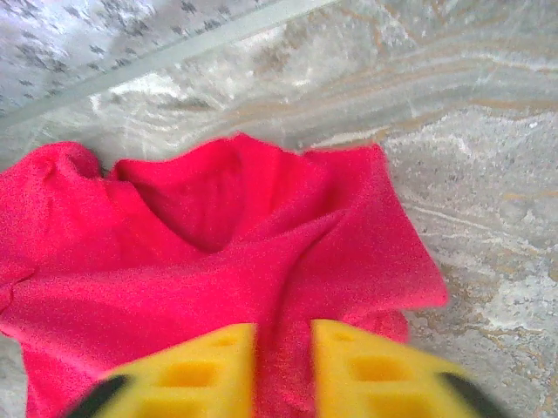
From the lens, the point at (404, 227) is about 0.205 meters away.
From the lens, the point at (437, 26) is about 0.230 meters away.
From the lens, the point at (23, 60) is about 0.347 meters away.
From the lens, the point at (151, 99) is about 0.329 meters away.
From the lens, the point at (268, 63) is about 0.280 meters away.
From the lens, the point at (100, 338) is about 0.232 meters away.
